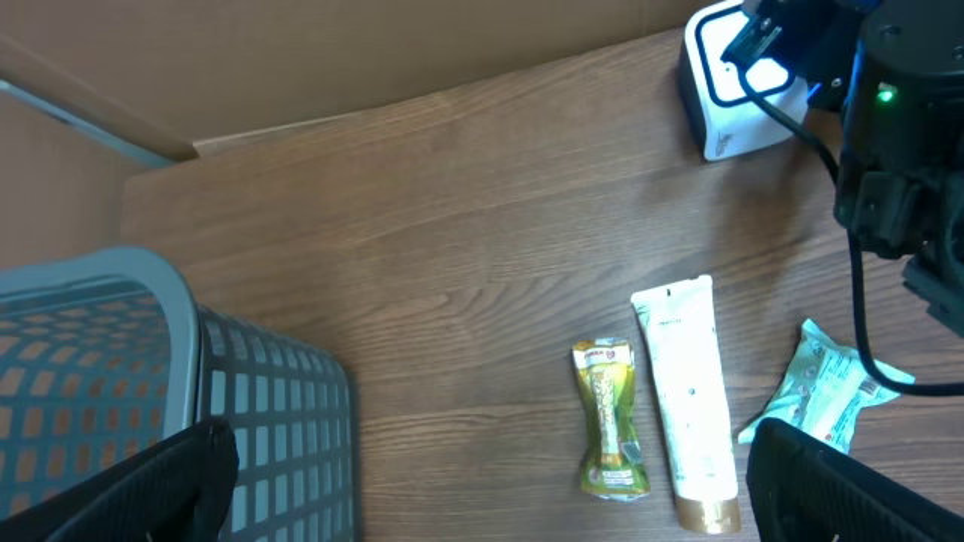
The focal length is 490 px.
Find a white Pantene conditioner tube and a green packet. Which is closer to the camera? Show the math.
White Pantene conditioner tube: at (674, 306), depth ≈ 44.7 cm
Green packet: at (613, 479), depth ≈ 39.5 cm
Compare the depths: 39.5 < 44.7
Closer to the camera: green packet
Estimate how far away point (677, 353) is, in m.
0.43
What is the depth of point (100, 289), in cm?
31.4
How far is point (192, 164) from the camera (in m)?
0.68
